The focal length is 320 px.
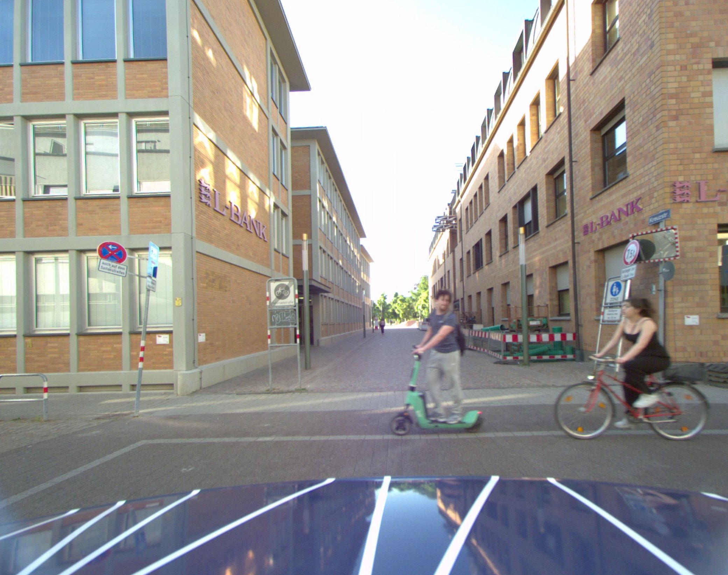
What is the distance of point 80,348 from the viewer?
7.92 m

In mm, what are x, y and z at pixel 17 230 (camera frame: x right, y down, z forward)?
(-8046, -1278, 8287)

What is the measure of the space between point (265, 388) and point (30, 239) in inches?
254

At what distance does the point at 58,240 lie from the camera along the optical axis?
820cm

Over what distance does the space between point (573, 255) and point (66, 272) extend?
14.1 metres

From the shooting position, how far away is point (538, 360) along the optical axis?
10017 mm

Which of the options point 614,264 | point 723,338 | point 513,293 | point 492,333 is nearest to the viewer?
point 723,338

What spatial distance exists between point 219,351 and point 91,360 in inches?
105

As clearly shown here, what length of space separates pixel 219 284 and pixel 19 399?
16.5 feet

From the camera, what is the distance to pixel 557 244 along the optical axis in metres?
11.7

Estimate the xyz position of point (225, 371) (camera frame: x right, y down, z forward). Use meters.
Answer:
(-3.79, 2.35, 8.95)

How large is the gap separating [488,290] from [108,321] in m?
19.5

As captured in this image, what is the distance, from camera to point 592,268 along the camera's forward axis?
31.2 feet

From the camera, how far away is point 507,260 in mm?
17158

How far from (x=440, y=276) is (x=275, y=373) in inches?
1481

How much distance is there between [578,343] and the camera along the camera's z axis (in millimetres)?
9801

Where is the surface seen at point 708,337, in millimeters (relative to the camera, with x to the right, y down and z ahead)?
(7706, 1106, 6443)

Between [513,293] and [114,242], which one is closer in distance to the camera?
[114,242]

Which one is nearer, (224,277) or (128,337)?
(128,337)

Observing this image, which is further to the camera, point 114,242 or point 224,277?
point 224,277

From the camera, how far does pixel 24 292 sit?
823 centimetres

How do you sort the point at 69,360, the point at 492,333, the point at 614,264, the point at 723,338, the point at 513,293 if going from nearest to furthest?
the point at 723,338 < the point at 69,360 < the point at 614,264 < the point at 492,333 < the point at 513,293

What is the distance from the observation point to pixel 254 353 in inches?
447
